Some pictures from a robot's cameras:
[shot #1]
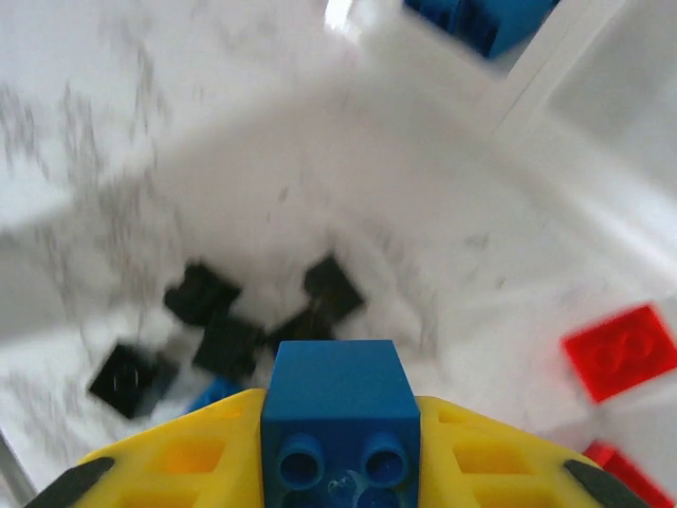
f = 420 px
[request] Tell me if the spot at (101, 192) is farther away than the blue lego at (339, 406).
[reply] Yes.
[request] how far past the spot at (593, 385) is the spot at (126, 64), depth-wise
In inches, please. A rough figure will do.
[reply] 4
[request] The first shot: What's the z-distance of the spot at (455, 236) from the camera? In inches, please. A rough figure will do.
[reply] 9
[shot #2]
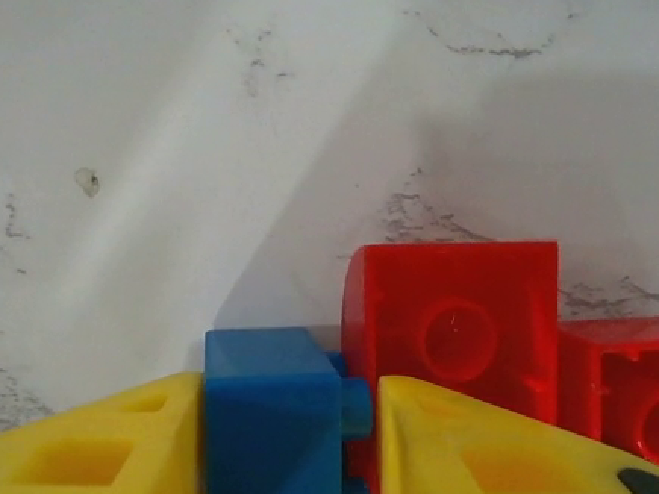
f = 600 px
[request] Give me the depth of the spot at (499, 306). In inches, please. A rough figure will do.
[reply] 4
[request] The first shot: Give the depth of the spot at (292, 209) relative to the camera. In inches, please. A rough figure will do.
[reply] 10
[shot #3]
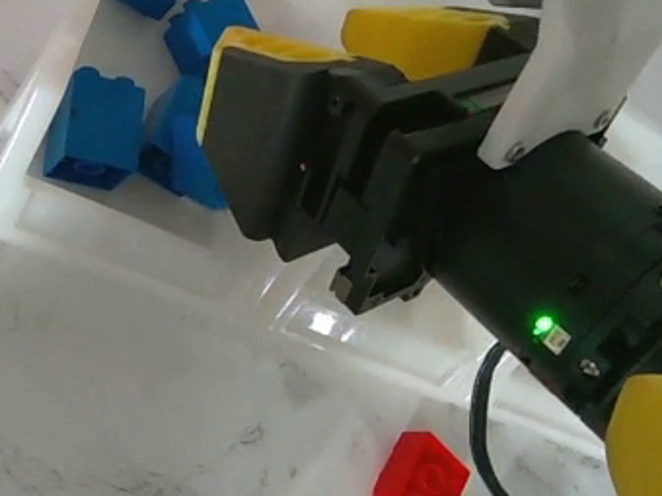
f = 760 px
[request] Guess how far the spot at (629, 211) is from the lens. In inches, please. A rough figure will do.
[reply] 8
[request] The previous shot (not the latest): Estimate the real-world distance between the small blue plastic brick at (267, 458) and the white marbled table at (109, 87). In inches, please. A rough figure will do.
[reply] 3
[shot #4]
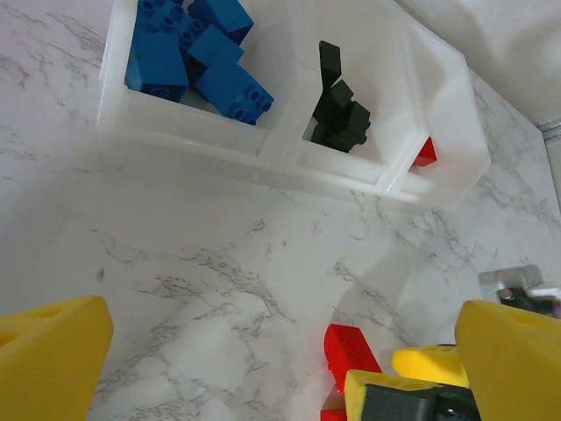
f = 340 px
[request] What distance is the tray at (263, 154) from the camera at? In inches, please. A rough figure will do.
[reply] 10
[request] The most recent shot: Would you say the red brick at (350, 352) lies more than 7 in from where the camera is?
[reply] Yes.
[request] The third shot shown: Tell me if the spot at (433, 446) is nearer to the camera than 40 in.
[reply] Yes.
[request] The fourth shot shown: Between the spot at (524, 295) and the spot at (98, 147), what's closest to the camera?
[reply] spot at (524, 295)
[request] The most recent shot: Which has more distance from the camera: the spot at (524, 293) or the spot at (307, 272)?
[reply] spot at (307, 272)
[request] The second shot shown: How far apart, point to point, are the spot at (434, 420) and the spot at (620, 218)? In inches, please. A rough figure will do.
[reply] 3
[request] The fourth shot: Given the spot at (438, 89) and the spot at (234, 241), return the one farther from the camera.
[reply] spot at (438, 89)
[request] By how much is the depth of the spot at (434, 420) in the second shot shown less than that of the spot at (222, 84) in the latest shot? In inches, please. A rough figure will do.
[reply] 6
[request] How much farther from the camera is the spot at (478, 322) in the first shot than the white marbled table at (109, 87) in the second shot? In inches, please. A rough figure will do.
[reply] 5
